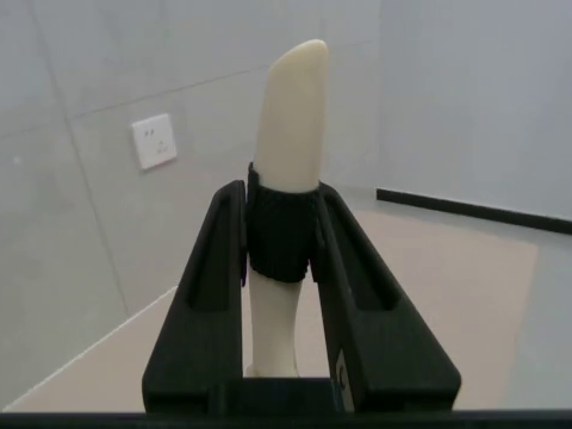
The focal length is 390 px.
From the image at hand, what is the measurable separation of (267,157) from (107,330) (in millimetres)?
718

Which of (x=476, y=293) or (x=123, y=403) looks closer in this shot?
(x=123, y=403)

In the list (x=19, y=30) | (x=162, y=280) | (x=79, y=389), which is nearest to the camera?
(x=19, y=30)

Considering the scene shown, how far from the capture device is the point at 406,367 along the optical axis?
7.0 centimetres

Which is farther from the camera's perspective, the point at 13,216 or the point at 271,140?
the point at 13,216

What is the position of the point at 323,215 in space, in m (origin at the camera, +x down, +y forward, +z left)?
(0.000, 0.109, -0.010)

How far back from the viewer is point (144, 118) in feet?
2.114

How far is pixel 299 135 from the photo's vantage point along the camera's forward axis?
107 millimetres

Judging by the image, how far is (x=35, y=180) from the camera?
52.3 centimetres

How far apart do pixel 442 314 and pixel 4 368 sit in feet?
2.448

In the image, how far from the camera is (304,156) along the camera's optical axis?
109mm

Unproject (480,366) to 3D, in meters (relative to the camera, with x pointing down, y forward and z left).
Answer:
(0.240, 0.639, -0.304)

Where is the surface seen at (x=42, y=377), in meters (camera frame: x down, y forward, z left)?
(0.270, 0.601, 0.405)

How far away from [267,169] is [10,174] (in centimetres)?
53.3

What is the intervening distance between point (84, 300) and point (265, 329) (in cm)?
63.8

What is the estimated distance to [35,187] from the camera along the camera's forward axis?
526 millimetres

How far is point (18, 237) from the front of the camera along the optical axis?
1.734ft

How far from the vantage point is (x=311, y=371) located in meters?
0.628

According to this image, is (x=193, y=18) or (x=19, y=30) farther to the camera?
(x=193, y=18)

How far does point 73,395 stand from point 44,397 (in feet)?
0.155

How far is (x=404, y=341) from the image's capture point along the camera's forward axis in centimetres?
7.5

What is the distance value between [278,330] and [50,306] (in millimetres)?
616

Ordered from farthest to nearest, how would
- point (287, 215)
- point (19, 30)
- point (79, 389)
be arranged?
point (79, 389) > point (19, 30) > point (287, 215)
